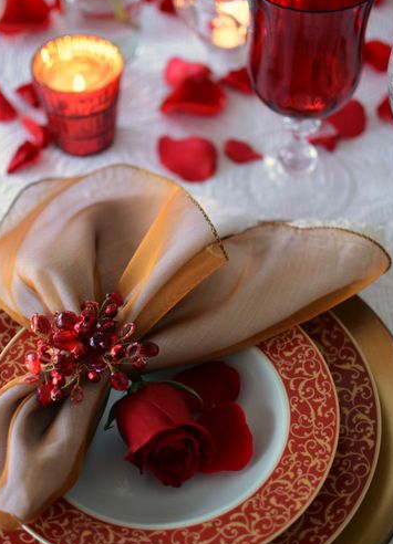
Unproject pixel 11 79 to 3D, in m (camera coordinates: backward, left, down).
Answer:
(-0.94, 0.21, -0.21)

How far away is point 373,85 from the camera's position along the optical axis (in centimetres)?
93

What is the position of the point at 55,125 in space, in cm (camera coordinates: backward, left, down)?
(-84, 14, -15)

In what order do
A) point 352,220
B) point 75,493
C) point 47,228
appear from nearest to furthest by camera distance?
point 75,493 → point 47,228 → point 352,220

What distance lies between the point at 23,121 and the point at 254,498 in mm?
514

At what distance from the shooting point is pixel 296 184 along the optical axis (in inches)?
33.3

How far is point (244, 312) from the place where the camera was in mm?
623

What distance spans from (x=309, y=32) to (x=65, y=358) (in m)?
0.35

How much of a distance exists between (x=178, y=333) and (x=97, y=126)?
0.32 meters

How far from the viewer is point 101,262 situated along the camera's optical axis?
0.65 m

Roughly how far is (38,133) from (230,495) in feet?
1.53

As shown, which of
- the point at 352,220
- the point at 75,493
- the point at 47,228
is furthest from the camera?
the point at 352,220

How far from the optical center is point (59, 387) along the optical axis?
558 mm

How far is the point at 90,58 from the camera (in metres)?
0.87

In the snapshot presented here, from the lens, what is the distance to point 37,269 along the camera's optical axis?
63 centimetres

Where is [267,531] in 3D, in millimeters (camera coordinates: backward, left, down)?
(-514, -43, 157)

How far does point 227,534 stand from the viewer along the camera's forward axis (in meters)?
0.52

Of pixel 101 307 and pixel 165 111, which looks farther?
pixel 165 111

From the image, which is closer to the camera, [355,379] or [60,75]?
[355,379]

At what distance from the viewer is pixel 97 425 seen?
584mm

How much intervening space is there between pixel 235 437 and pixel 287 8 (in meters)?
0.35

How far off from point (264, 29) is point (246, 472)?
0.38 meters

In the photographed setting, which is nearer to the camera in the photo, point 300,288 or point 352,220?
point 300,288
